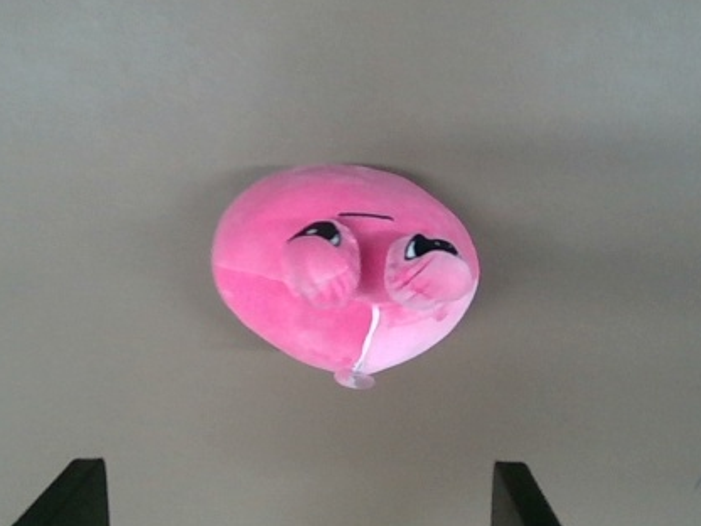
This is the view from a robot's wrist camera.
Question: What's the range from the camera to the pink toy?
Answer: Looks like 0.354 meters.

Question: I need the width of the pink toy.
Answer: 0.172 meters

